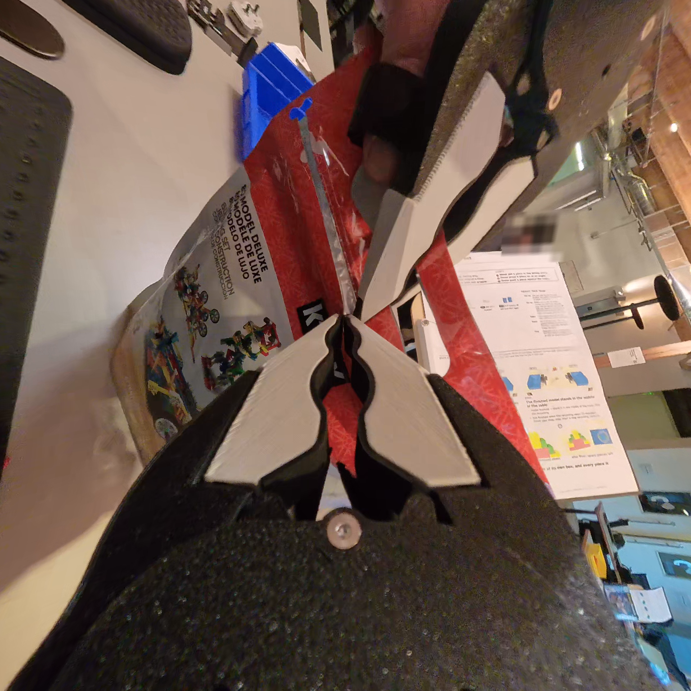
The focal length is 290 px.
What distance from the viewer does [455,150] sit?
0.10m

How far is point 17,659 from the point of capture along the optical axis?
217 mm

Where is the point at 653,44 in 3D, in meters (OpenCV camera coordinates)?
(4.367, -4.280, 4.117)

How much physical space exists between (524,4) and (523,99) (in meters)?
0.03

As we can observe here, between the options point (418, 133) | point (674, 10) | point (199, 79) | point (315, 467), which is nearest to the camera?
point (315, 467)

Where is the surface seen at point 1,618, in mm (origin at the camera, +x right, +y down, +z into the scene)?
(-257, 204, 217)

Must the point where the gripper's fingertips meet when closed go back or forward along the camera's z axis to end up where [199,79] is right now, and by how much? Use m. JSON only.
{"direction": "forward", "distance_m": 0.344}

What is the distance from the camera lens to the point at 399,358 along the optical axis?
101 millimetres

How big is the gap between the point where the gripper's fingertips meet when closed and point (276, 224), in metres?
0.07

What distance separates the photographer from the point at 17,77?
293mm

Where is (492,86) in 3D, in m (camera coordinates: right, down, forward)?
(0.047, -0.083, 0.093)

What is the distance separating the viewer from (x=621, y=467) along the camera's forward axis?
17.75 inches

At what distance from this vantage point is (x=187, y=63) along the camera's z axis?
0.48m

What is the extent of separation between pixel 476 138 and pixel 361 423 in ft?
0.34

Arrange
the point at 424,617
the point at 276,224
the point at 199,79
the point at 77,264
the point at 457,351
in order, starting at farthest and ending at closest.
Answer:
1. the point at 199,79
2. the point at 77,264
3. the point at 276,224
4. the point at 457,351
5. the point at 424,617

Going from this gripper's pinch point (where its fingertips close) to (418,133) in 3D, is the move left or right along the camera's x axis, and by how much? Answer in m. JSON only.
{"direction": "right", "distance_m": 0.024}

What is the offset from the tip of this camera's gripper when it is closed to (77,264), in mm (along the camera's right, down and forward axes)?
(-283, -70, 153)

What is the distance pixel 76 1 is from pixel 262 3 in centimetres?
83.7

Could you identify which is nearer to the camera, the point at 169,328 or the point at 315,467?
the point at 315,467

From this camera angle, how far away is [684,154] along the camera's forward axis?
4803mm

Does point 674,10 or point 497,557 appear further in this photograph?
point 674,10

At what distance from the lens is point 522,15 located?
83 mm

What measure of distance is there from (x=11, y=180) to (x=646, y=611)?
17.761 feet

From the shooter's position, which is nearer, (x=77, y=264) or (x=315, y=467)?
(x=315, y=467)

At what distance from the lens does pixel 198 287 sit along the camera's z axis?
0.673ft

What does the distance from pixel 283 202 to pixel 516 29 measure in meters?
0.12
